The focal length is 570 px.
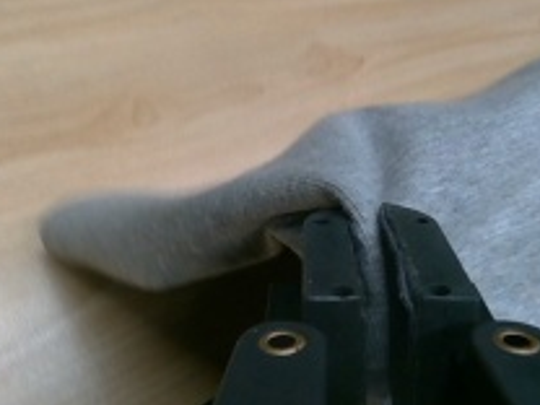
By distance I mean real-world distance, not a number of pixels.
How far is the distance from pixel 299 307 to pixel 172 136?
0.522ft

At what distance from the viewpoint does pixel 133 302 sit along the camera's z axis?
19.2cm

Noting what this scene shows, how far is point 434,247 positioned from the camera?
0.297 feet

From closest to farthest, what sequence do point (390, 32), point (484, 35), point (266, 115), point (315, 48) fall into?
point (266, 115) → point (315, 48) → point (390, 32) → point (484, 35)

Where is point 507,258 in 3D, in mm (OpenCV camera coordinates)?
(60, 14, 139)

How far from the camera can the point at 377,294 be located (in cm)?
9.3

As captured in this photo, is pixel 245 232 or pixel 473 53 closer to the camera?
pixel 245 232

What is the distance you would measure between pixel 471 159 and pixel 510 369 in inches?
3.45

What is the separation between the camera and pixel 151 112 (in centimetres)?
23.9

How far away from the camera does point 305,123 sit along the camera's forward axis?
0.26 metres

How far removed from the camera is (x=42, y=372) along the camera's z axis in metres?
0.17

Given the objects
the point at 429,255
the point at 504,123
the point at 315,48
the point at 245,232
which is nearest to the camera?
the point at 429,255

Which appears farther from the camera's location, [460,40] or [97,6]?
[460,40]

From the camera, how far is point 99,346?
18.1 centimetres

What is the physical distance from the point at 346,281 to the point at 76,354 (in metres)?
0.12

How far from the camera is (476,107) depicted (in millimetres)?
159

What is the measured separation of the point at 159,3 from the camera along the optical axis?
0.28 meters

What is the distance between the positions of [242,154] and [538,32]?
0.850 feet

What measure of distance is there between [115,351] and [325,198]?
106mm

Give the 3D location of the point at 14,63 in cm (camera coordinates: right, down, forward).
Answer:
(-10.1, -5.5, 23.2)

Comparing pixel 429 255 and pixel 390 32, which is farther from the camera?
pixel 390 32

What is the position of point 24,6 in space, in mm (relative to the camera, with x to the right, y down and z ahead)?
(-104, -83, 250)

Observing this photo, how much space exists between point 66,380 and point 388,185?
11.5 centimetres
